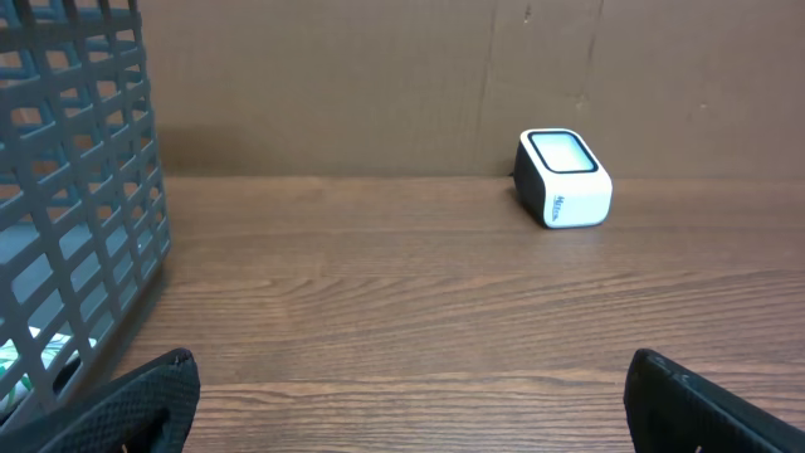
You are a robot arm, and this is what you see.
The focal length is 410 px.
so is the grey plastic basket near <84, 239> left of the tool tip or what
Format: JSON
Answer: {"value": true}
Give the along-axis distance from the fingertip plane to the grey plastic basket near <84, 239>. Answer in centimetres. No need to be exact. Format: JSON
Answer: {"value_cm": 15}
